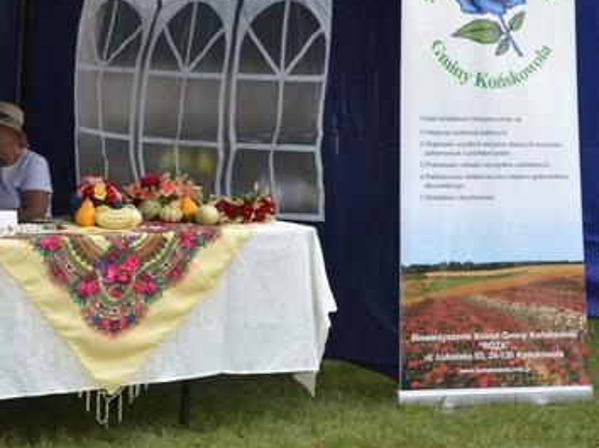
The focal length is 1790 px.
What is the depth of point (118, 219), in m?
6.559
